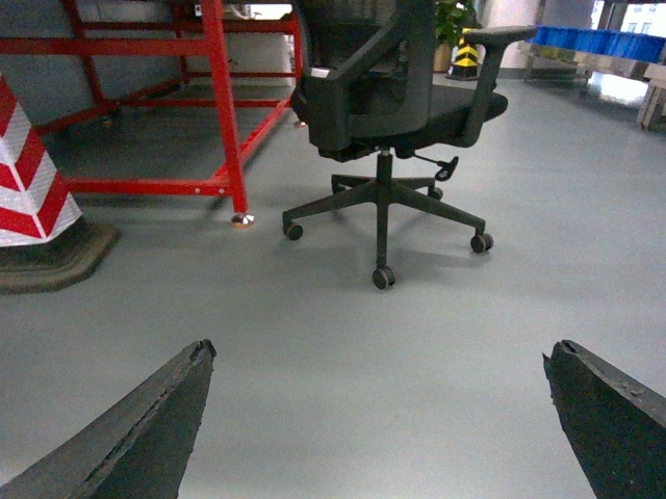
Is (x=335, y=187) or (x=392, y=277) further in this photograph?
(x=335, y=187)

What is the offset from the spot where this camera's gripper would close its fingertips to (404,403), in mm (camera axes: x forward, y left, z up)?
(703, -113, -258)

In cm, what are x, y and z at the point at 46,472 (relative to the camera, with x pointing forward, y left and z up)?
(6.5, 4.6, -3.3)

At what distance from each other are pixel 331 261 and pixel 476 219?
17.80 inches

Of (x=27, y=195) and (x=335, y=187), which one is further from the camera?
(x=335, y=187)

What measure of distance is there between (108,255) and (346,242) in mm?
722

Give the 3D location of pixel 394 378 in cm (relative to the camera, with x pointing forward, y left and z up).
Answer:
(85.6, -11.1, -24.8)

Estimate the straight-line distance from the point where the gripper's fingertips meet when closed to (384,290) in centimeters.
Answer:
101.2

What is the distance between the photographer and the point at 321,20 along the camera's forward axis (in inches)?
40.99

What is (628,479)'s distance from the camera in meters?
0.08

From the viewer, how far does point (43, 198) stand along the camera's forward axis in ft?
3.66

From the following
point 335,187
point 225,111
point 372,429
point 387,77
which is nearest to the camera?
point 372,429

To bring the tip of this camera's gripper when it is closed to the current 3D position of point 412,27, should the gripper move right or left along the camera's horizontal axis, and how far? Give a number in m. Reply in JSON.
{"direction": "right", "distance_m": 0.144}

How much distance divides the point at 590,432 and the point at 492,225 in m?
1.44

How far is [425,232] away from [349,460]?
33.27 inches

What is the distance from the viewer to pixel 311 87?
3.292 feet

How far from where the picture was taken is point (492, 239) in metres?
1.34

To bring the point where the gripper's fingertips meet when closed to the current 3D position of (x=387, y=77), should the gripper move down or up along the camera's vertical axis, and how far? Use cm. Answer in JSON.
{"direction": "up", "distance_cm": 45.0}

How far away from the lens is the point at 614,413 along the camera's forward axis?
0.08 m

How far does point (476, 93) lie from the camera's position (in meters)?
1.03

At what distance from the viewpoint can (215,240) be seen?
1337 mm

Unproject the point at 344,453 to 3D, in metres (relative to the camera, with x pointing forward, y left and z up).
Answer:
(0.720, -0.007, -0.339)

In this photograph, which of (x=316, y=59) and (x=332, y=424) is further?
(x=316, y=59)

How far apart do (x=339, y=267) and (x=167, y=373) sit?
1.11 meters

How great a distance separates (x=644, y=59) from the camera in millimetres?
2372

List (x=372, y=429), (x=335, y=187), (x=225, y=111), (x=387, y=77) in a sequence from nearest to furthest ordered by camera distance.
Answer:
1. (x=372, y=429)
2. (x=387, y=77)
3. (x=225, y=111)
4. (x=335, y=187)

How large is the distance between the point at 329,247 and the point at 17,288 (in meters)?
0.84
